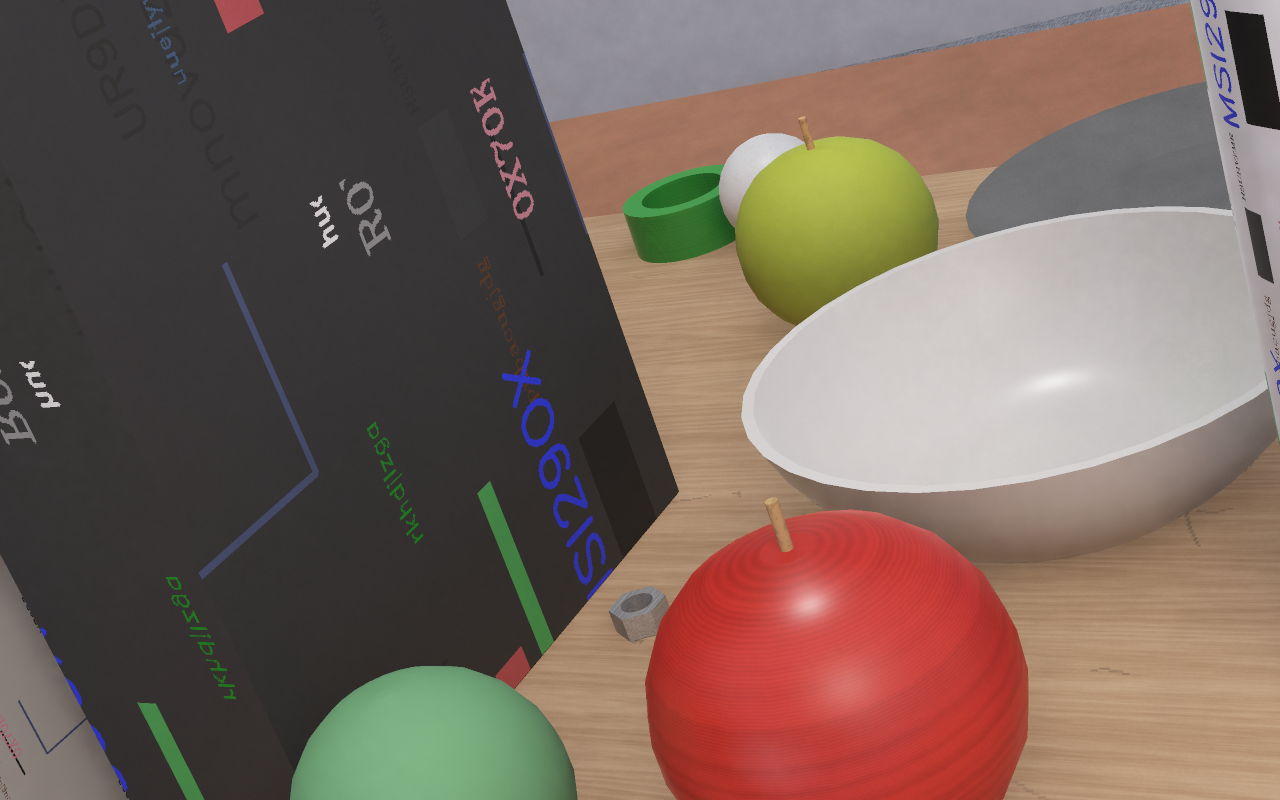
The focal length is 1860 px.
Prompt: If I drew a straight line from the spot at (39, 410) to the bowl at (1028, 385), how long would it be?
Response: 25.5 centimetres

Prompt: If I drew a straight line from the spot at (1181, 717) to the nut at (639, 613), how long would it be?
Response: 13.9 centimetres

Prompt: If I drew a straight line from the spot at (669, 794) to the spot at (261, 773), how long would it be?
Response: 8.7 centimetres

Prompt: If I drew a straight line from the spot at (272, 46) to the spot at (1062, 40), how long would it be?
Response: 47.9 centimetres

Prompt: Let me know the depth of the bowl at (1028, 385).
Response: 49.4 centimetres

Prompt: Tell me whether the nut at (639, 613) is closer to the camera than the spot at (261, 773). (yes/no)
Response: no

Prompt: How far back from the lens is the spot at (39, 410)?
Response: 36.7 centimetres

